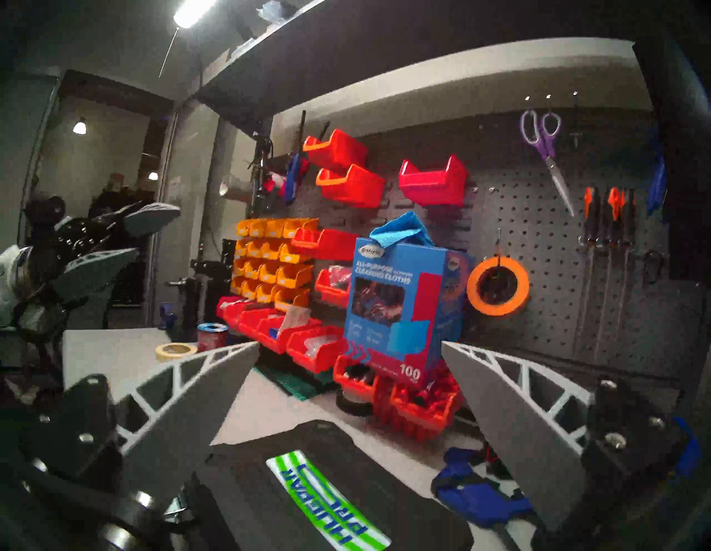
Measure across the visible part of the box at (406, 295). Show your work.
Actual size ≈ 23.6 cm
Edge pixels: (391, 377), (416, 245)
Size in the image = √((416 − 391)² + (377 − 245)²) = 134 px
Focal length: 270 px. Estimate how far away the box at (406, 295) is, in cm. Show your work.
Distance from the camera = focal length × actual size / size in the image = 270 × 23.6 / 134 = 47.6 cm
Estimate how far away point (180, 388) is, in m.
0.06
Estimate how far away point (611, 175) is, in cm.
41.2
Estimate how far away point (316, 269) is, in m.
0.87
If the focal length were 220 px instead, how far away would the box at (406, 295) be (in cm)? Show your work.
Distance from the camera = focal length × actual size / size in the image = 220 × 23.6 / 134 = 38.7 cm
